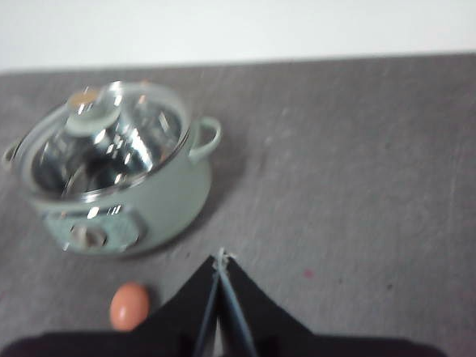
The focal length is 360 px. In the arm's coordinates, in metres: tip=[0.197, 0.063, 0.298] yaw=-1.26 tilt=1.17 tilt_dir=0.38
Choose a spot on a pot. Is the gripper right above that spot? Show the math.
Pot: at (120, 190)
Spot straight below the gripper: below the picture
Offset right in the picture ≈ -0.138 m
Offset up in the picture ≈ 0.214 m
Picture right, in the arm's axes = (cos(yaw), sin(yaw)) = (cos(-1.26), sin(-1.26)) = (0.306, -0.952)
Picture up, in the arm's axes = (-sin(yaw), cos(yaw)) = (0.952, 0.306)
Move = offset right · picture right + offset up · picture up = -0.138 · (0.306, -0.952) + 0.214 · (0.952, 0.306) = (0.161, 0.197) m
Target = tip + move = (0.197, 0.063) + (0.161, 0.197) = (0.358, 0.260) m
Distance to move = √(0.161² + 0.197²) = 0.254 m
Lined up (within 0.02 m)? 0.254 ≥ 0.02, so no
